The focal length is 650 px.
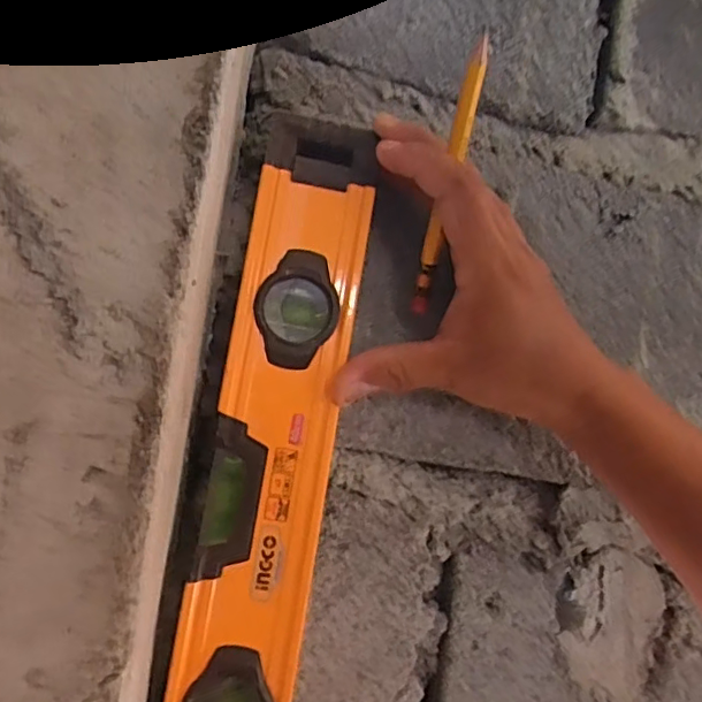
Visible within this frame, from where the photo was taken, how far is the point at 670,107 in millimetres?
415

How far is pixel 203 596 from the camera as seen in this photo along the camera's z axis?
31.5 cm

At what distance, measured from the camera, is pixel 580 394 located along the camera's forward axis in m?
0.314

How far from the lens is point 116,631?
19.2 centimetres

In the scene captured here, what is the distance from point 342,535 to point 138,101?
24.3cm

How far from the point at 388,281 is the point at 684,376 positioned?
7.59 inches

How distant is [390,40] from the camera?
1.245ft

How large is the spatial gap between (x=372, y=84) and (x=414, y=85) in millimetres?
26

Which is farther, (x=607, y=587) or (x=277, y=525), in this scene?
(x=607, y=587)

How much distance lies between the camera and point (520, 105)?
39.3 centimetres

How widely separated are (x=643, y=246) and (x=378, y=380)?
20.1cm

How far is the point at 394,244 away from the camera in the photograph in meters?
0.375

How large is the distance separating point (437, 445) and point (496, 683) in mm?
136

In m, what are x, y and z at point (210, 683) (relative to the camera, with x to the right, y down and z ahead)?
(-0.068, 0.161, 0.316)

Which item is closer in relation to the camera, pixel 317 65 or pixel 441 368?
pixel 441 368

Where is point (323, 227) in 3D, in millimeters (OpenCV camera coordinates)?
(-14, -64, 339)

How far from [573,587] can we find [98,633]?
284mm

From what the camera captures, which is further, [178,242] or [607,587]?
[607,587]

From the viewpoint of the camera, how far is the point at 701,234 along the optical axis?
40.9cm

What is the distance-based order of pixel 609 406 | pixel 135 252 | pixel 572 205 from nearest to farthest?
1. pixel 135 252
2. pixel 609 406
3. pixel 572 205

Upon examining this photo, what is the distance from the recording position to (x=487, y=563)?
370 mm

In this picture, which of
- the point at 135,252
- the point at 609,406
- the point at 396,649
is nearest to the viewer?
the point at 135,252

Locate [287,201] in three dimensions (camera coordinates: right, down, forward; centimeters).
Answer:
(-3.3, -7.7, 33.7)
